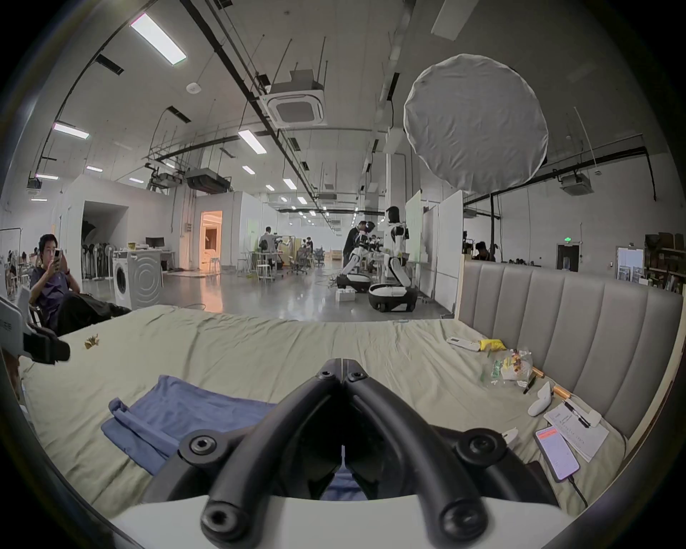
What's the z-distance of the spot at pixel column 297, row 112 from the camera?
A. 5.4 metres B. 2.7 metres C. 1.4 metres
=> B. 2.7 metres
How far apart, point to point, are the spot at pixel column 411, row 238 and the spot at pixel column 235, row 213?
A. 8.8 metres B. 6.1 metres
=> B. 6.1 metres
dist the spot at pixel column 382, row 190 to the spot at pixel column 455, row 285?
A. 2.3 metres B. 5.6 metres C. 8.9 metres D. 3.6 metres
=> B. 5.6 metres
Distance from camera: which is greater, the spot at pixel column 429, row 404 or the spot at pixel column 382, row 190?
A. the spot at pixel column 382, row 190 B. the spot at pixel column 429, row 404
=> A. the spot at pixel column 382, row 190
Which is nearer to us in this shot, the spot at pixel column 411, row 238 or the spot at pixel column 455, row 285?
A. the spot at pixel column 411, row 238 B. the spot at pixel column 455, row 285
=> B. the spot at pixel column 455, row 285
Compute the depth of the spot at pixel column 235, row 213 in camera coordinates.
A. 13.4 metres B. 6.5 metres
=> B. 6.5 metres
